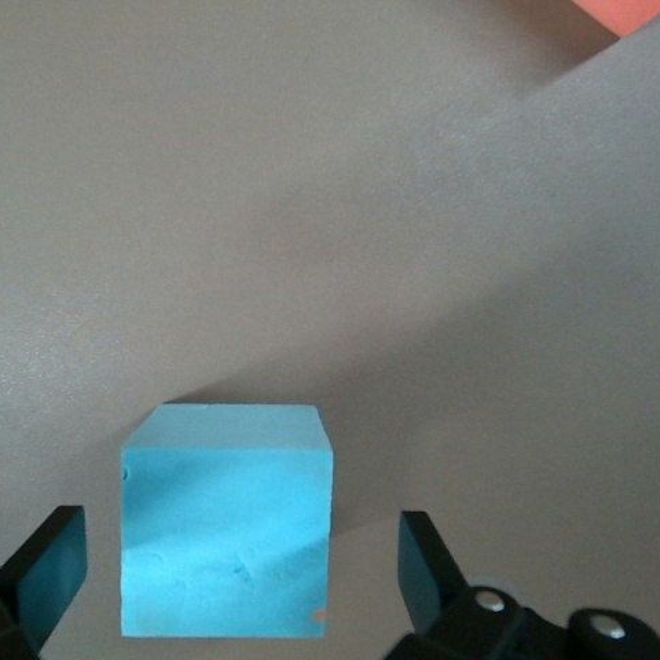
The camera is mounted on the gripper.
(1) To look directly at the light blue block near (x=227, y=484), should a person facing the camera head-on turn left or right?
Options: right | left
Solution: right
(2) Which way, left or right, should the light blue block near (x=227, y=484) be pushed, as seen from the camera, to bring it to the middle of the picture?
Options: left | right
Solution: right
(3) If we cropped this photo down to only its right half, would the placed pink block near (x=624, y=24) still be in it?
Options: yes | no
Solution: yes
